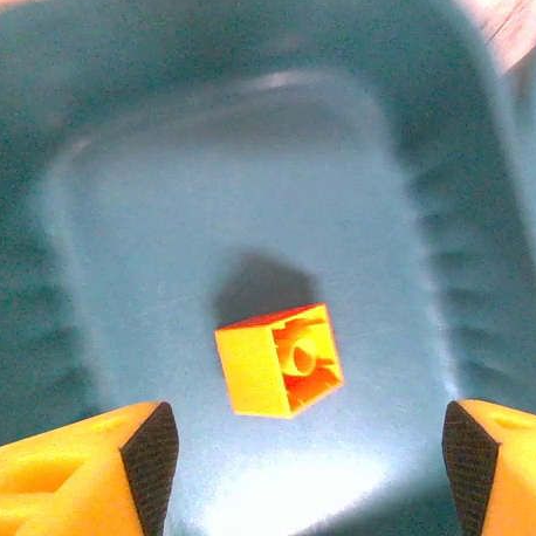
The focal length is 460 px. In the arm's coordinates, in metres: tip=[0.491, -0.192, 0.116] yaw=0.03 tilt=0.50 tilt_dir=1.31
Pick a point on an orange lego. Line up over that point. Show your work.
Orange lego: at (280, 359)
Where the gripper would land: (281, 363)
Error right in the image: about 0.001 m
Error up in the image: about 0.000 m
Image right, in the arm's axes = (cos(yaw), sin(yaw)) = (cos(0.03), sin(0.03)) = (1.000, 0.030)
Image up, in the arm's axes = (-sin(yaw), cos(yaw)) = (-0.030, 1.000)
Move = error right * image right + error up * image up = 0.001 * (1.000, 0.030) + 0.000 * (-0.030, 1.000) = (0.001, 0.000) m
Goal = tip + move = (0.491, -0.192) + (0.001, 0.000) = (0.492, -0.192) m
Length of the move = sqrt(0.001^2 + 0.000^2) = 0.001 m
Lined up already (within 0.02 m)? 0.001 < 0.02, so yes
